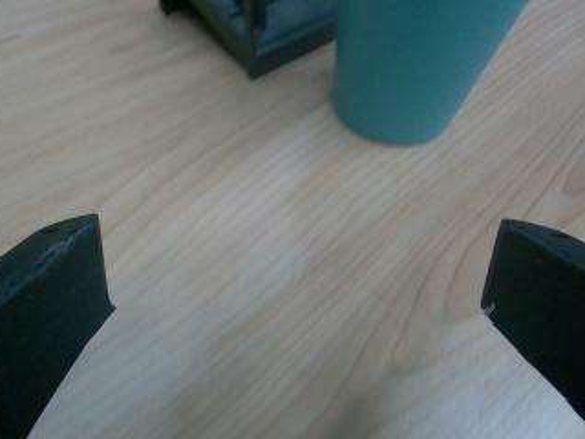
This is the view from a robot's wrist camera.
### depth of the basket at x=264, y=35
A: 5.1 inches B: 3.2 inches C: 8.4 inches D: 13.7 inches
C

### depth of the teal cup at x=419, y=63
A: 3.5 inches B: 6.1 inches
B

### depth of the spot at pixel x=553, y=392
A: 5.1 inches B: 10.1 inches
A

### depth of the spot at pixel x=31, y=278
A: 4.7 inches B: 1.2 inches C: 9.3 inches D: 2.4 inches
D

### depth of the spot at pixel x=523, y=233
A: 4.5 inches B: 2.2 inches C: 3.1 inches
C

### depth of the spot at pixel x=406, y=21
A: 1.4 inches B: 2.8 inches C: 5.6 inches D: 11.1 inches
C

